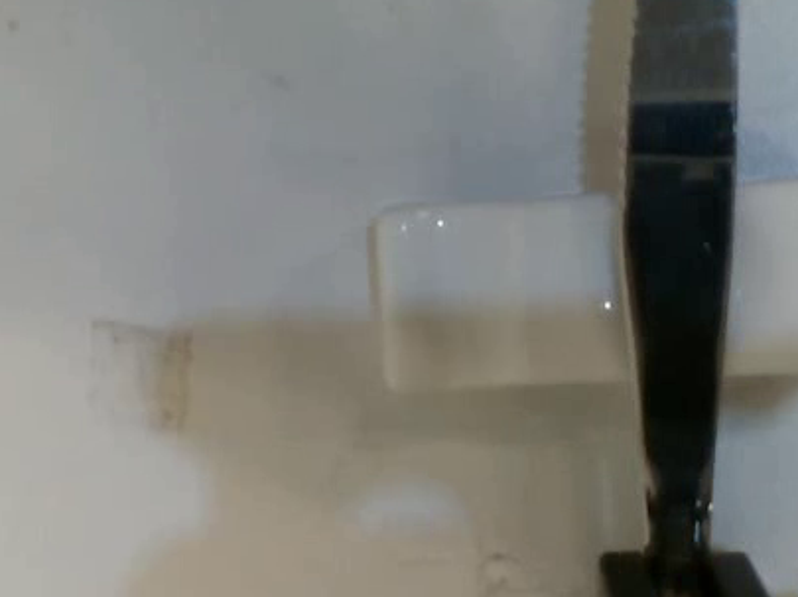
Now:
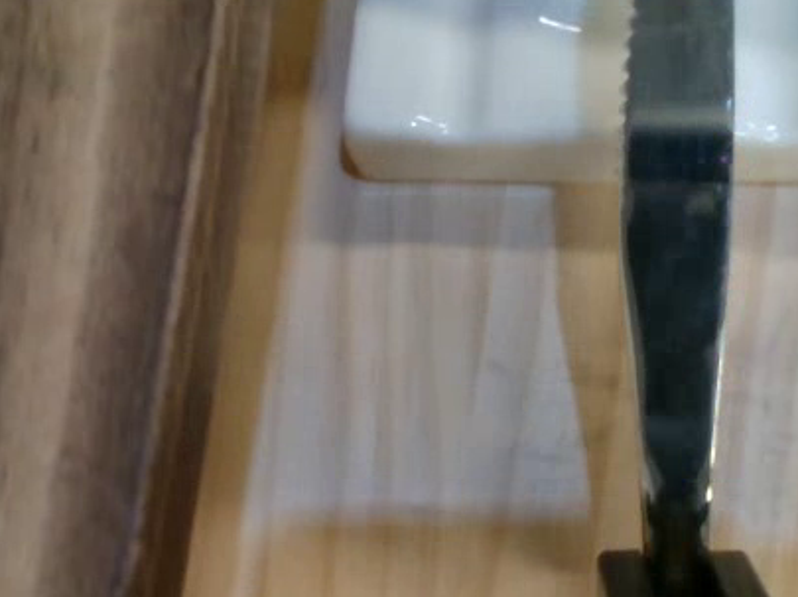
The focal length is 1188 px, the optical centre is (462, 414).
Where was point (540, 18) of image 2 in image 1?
out of view
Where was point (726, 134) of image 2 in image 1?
moved
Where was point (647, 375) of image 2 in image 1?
moved
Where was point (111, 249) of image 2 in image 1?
out of view
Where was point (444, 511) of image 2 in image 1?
out of view
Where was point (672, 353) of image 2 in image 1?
moved
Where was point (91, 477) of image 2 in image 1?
out of view
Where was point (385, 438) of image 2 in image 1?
out of view
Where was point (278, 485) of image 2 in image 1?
out of view
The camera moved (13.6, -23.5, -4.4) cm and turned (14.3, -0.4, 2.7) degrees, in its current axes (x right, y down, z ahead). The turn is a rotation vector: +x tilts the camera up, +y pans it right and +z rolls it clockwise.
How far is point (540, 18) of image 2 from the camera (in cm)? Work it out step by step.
Same point in image 1: out of view, so can't triangulate
Estimated depth ~ 22.9 cm
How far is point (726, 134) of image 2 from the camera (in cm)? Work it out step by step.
Same point in image 1: it moved, so can't triangulate
Estimated depth ~ 16.0 cm
